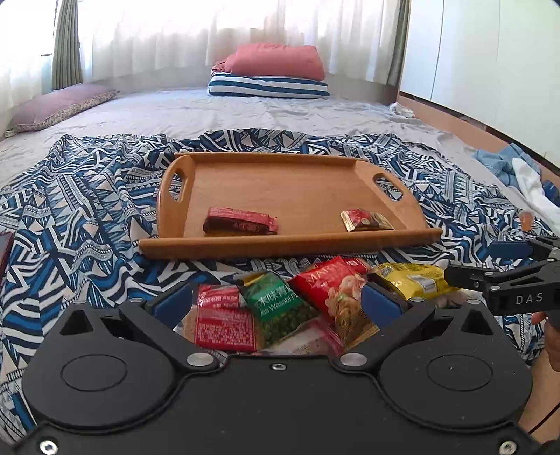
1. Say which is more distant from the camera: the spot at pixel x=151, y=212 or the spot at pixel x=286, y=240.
spot at pixel x=151, y=212
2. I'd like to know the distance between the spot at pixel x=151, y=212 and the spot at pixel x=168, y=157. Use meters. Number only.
0.152
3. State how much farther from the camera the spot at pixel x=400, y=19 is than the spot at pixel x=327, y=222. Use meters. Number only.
0.941
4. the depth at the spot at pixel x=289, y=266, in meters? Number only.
0.262
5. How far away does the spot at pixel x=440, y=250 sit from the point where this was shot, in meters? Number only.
0.307
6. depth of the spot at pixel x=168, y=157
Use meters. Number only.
0.419
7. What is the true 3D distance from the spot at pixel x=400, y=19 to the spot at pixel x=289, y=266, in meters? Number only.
1.956
